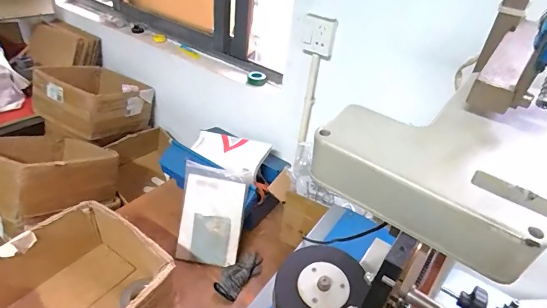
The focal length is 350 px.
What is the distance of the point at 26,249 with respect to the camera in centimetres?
79.2

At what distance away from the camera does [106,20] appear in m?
1.477

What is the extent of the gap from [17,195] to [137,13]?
2.779 feet

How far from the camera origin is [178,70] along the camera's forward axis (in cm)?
152.5

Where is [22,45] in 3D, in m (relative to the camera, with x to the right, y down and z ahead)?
(-1.357, -0.586, 1.866)

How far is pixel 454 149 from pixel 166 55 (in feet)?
4.844

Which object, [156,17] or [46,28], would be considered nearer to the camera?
[156,17]

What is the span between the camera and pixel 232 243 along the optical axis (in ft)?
3.192

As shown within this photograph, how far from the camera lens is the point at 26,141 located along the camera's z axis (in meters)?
1.185

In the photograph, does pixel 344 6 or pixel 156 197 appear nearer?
pixel 344 6

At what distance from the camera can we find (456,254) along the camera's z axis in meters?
0.163

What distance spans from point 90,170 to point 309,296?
2.748 feet

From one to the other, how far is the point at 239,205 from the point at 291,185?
16.4 cm

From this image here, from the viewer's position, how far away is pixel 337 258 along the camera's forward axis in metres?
0.510

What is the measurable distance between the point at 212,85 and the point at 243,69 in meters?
0.241

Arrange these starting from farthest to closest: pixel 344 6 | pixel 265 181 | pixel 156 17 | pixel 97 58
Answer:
pixel 97 58 > pixel 156 17 > pixel 265 181 > pixel 344 6

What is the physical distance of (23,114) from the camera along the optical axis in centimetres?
144.7

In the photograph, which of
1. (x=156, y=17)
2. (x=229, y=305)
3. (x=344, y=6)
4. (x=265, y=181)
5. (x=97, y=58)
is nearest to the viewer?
(x=344, y=6)

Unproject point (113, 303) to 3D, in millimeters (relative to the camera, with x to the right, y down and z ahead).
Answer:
(-405, 378, 877)

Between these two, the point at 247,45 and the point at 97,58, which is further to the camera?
the point at 97,58

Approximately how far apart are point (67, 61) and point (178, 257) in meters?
1.263

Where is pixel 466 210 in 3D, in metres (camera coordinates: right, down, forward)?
(0.083, 0.024, 0.148)

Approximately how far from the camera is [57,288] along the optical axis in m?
0.897
